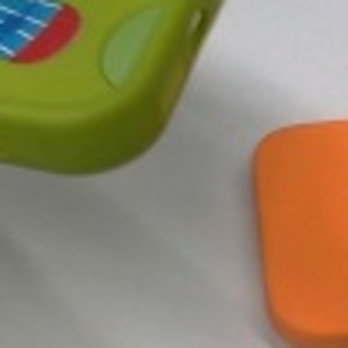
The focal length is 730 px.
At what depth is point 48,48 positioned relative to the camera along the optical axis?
0.140 meters

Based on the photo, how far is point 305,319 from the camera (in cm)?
18.6

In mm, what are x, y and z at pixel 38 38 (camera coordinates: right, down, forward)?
(-26, -26, 142)

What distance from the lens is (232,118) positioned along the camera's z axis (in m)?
0.253

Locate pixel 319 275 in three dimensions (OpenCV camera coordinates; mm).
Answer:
(38, 27, 194)

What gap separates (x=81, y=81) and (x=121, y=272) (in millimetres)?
95

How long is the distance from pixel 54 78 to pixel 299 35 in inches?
6.38

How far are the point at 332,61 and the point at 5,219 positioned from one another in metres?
0.127

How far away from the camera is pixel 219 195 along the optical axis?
0.757 ft

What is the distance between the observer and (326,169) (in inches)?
8.59

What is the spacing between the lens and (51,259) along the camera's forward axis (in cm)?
22.3

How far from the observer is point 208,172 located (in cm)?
23.8

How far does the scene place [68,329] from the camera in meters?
0.205

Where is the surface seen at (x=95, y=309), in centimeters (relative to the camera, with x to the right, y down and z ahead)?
(-2.3, 4.0, 20.9)

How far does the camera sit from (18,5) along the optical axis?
150mm

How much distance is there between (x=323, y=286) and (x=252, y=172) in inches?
1.80

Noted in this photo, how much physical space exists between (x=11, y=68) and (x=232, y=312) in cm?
9.9
